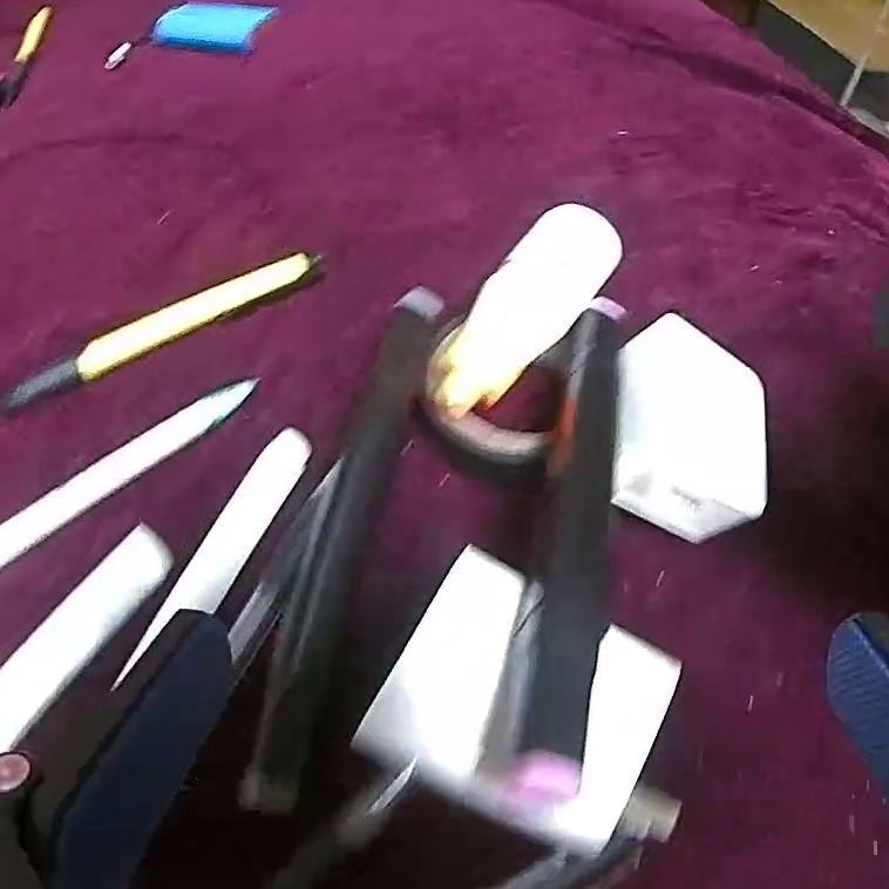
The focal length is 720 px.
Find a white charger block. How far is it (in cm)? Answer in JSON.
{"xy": [700, 439], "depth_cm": 18.2}
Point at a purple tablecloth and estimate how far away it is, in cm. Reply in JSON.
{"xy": [419, 110], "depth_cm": 31.9}
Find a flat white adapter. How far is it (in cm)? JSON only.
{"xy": [457, 663], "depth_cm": 13.6}
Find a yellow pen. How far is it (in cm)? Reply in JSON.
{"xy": [172, 333], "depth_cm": 21.8}
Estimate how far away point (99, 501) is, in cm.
18.3
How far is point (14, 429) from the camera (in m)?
0.19
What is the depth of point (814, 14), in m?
1.80
